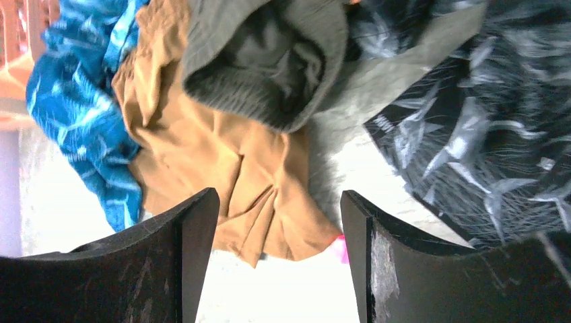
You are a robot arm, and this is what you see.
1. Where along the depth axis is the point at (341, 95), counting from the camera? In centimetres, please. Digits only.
30.7
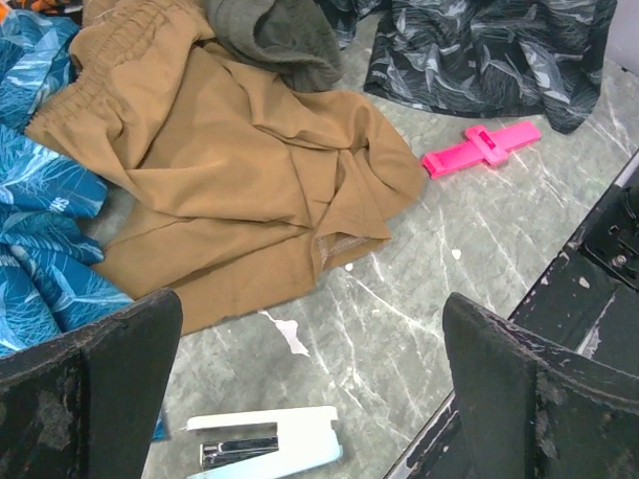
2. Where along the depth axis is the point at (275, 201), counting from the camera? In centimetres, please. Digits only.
40.5
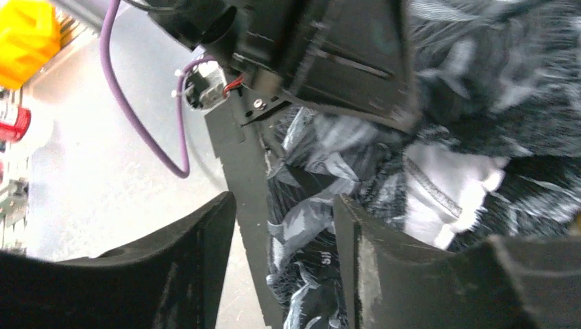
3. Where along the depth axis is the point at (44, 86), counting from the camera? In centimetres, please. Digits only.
58.0
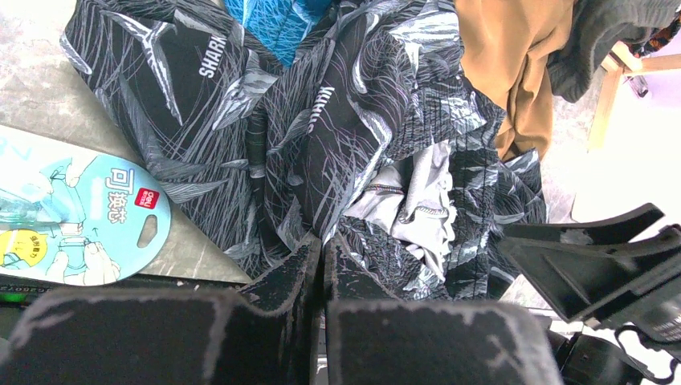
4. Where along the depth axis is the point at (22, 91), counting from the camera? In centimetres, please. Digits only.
17.9
